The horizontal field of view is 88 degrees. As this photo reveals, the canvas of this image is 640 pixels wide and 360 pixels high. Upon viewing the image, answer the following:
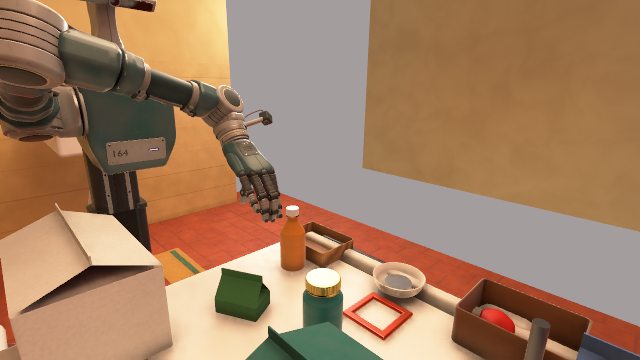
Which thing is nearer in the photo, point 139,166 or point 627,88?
point 139,166

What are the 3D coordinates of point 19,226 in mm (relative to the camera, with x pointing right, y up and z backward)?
(-2207, -342, -2459)

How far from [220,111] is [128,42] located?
2623mm

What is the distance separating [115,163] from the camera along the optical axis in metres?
0.81

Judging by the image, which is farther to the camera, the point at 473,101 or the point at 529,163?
the point at 473,101

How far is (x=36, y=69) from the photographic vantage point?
0.43 metres

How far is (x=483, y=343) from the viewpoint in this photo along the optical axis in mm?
534

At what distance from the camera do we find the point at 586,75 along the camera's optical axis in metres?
3.18

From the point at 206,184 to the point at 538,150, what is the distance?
351.7 centimetres

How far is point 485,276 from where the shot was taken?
233.7 cm

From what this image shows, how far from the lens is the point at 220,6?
3.17m

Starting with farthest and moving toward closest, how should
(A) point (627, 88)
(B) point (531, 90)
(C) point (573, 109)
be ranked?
(B) point (531, 90), (C) point (573, 109), (A) point (627, 88)

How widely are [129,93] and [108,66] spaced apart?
0.06 m

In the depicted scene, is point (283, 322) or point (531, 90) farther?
point (531, 90)

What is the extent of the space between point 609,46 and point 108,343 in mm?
4133

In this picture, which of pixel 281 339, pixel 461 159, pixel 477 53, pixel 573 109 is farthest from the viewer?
pixel 461 159

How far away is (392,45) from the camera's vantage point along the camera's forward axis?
14.980 feet

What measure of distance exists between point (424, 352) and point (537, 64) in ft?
12.58

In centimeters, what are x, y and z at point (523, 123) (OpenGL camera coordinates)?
(220.2, 61.1, -362.2)

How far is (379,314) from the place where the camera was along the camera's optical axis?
64.3 centimetres

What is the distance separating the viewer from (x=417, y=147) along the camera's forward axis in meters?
4.58

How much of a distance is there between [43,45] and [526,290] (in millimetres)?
2602

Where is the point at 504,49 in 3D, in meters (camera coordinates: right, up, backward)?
(1.996, 1.412, -3.622)
